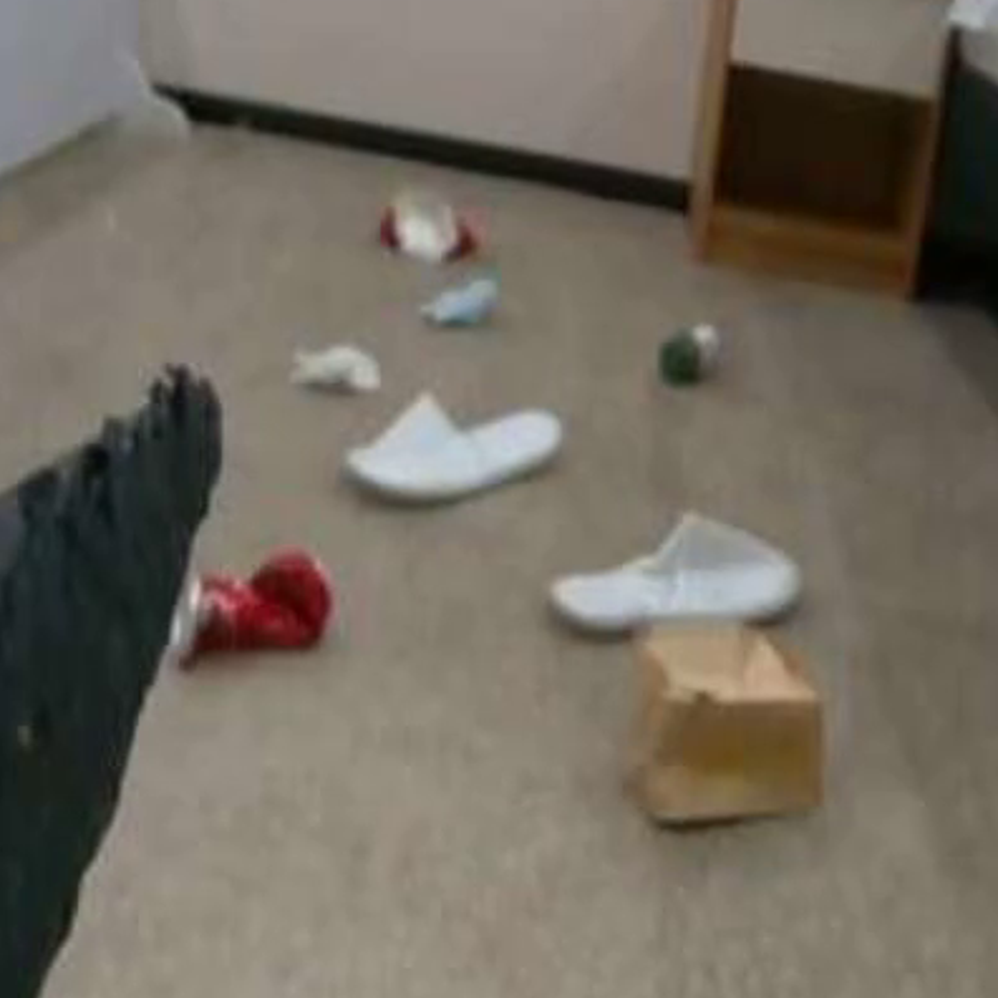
Confirm or deny: the brown paper carton at <727, 704> is wider than 10 cm.
A. Yes
B. No
A. Yes
i need the depth for the white slipper at <711, 570>
A. 38.3 cm
B. 119.9 cm
C. 212.3 cm
D. 67.7 cm
B. 119.9 cm
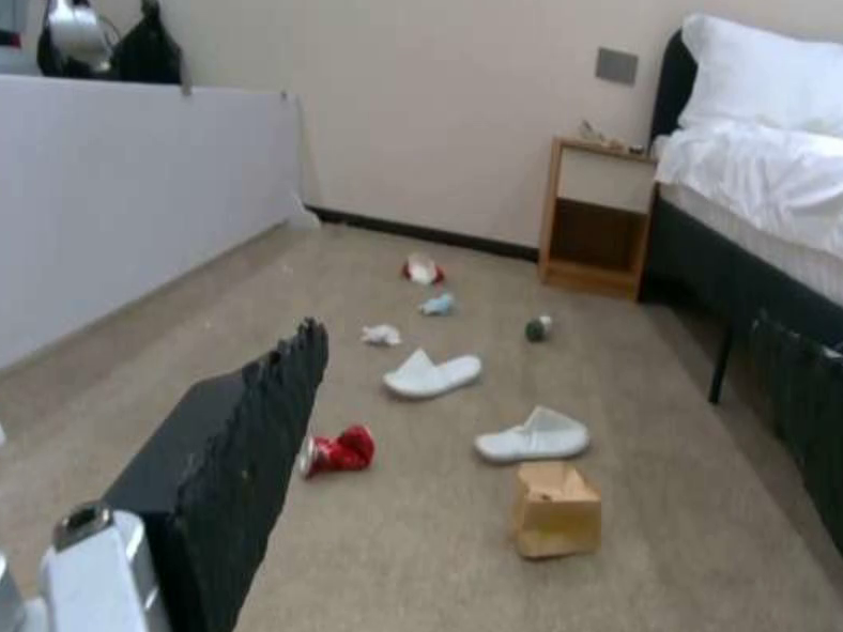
i need the depth for the white slipper at <550, 434>
A. 357.7 cm
B. 641.8 cm
C. 111.1 cm
D. 199.4 cm
C. 111.1 cm
